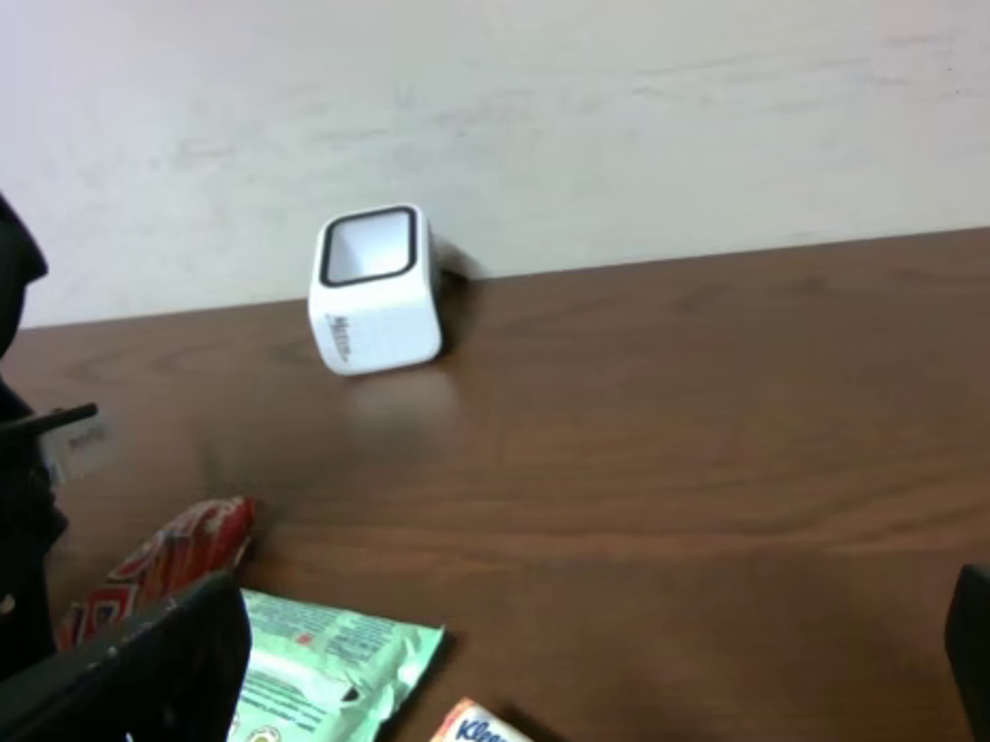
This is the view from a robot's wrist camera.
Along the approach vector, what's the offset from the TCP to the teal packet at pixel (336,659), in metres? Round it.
0.12 metres.
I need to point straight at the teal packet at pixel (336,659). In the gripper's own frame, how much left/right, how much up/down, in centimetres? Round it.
It's 10 centimetres to the left and 14 centimetres down in the gripper's frame.
